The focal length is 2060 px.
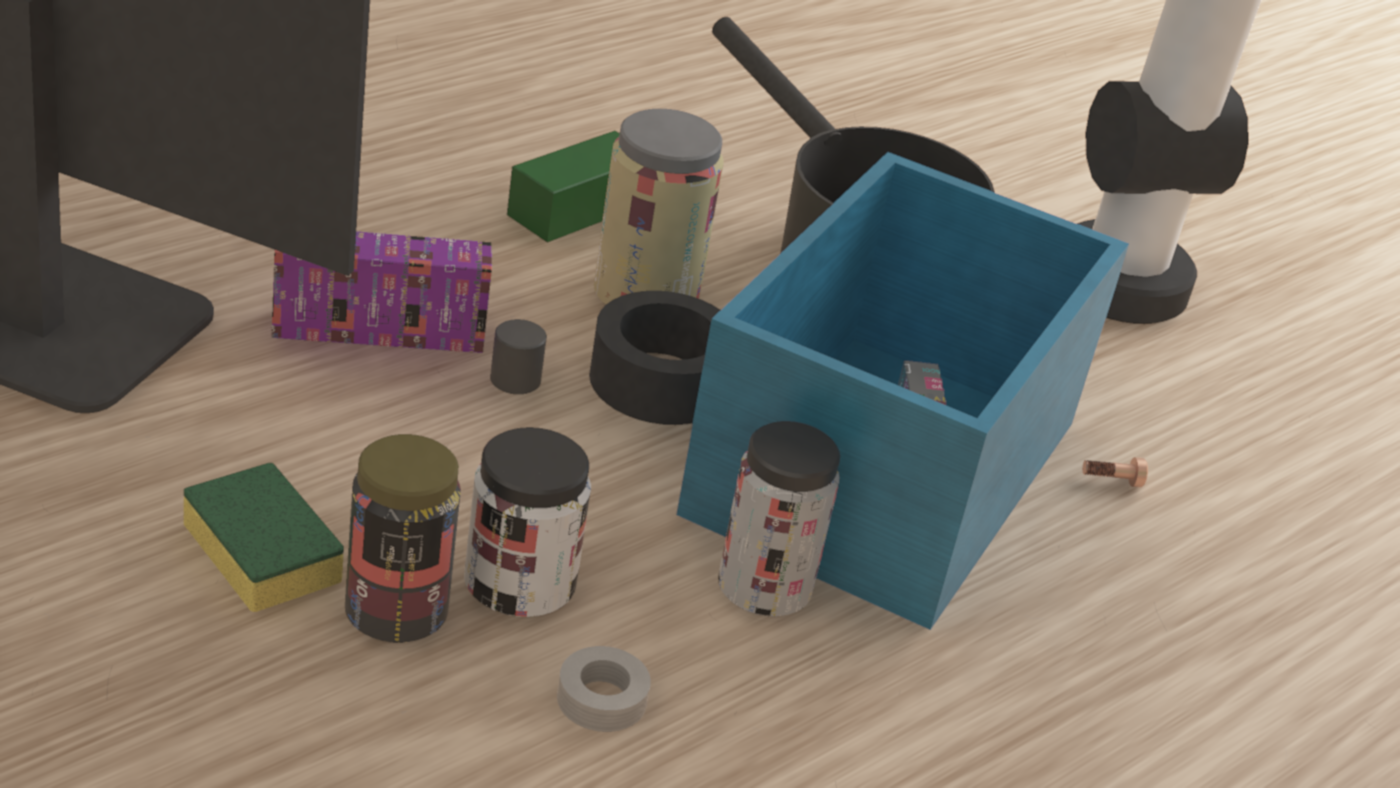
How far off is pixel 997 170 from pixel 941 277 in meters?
0.382

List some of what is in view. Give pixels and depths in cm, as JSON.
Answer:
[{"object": "block", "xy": [562, 188], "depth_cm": 171.7}]

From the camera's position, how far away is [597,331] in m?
1.557

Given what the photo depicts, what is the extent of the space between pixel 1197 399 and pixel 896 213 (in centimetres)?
30.7

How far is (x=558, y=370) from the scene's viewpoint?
1.591 m

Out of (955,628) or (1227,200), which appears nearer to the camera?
(955,628)

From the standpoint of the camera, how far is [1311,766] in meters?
1.354

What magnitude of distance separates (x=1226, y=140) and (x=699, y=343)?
47.6 centimetres

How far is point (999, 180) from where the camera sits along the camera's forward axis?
1950mm

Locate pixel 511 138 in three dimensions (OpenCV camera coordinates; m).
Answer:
(-0.172, -0.233, 1.876)

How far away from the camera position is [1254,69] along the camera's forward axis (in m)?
2.244

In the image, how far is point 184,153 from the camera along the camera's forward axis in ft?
4.612

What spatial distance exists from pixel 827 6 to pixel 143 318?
93.8cm

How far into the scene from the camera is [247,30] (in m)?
1.333

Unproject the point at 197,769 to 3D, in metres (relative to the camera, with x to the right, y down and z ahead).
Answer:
(-0.296, 0.221, 1.210)

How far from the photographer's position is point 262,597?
1.318m

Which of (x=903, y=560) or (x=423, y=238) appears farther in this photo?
(x=423, y=238)
